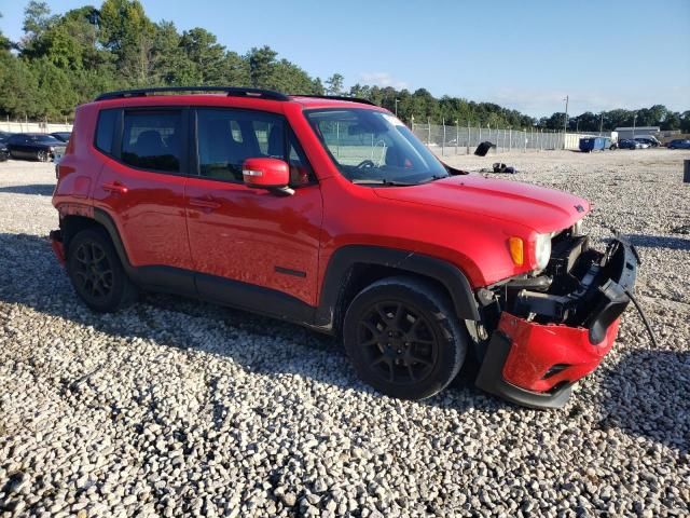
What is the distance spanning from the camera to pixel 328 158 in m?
3.64

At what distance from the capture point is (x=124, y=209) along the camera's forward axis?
14.8 feet

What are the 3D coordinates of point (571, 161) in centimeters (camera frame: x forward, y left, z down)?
(3781, -1609, -692)

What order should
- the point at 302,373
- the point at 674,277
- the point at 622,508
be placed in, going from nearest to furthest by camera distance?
the point at 622,508 < the point at 302,373 < the point at 674,277

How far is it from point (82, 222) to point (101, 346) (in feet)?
4.50

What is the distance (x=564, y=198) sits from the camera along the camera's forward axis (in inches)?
153

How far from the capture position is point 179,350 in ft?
13.8

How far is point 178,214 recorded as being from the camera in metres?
4.19

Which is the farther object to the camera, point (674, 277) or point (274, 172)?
point (674, 277)

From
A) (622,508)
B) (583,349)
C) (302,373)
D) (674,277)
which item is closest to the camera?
(622,508)

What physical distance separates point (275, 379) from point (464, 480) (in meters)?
1.51

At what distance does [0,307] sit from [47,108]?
67885mm

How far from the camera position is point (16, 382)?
3.70 m

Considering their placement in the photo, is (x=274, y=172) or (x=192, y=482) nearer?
(x=192, y=482)

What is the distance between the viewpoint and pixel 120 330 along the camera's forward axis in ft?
15.1

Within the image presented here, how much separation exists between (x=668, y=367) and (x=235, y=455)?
318cm

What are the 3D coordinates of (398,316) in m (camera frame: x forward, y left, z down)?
(3.34, -0.33, 0.36)

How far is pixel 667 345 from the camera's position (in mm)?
4316

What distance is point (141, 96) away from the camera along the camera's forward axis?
4633 mm

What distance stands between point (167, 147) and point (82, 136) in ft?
3.74

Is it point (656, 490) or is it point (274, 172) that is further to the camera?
point (274, 172)

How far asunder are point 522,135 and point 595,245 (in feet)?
182

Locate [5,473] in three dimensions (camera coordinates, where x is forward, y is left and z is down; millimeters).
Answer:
(2734, 1739, 1097)
